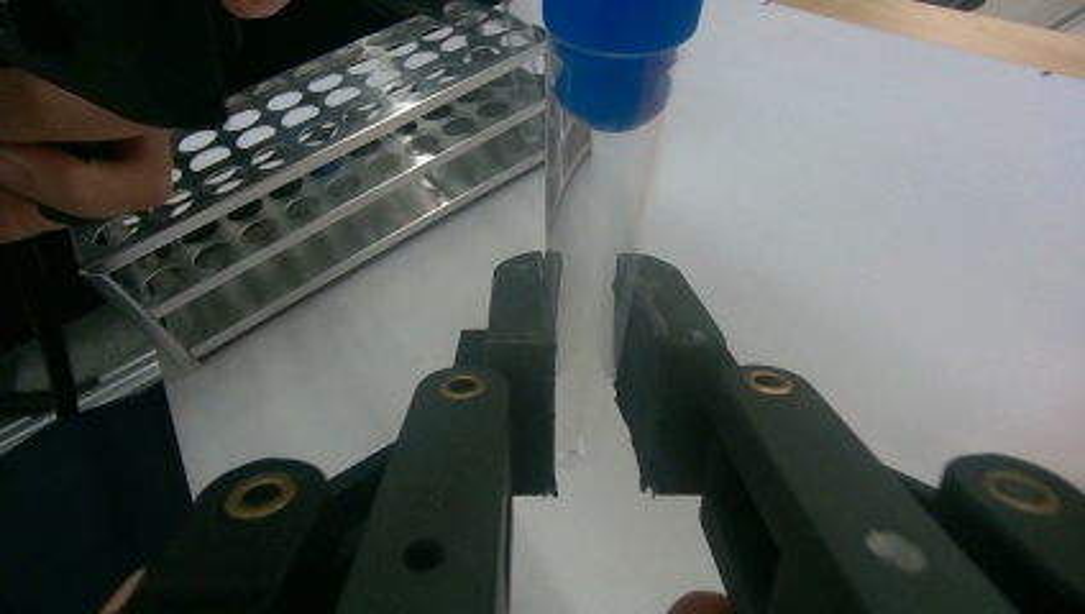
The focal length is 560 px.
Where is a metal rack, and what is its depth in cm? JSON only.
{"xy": [372, 139], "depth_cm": 25.7}
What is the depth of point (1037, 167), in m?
0.275
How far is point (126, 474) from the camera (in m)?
0.242
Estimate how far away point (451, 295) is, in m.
0.277
